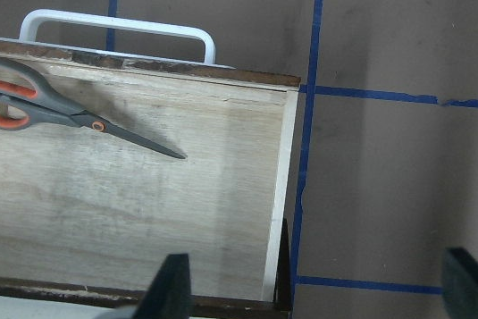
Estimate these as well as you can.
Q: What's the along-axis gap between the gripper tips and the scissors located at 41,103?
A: 19.6 cm
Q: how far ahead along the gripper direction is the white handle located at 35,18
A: 20.9 cm
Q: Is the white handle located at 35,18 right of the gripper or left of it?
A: left
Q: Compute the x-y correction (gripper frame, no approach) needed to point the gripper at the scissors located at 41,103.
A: 21.7 cm left, then 4.4 cm up
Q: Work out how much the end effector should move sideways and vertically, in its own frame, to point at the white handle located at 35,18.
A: 22.7 cm left, then 11.7 cm up
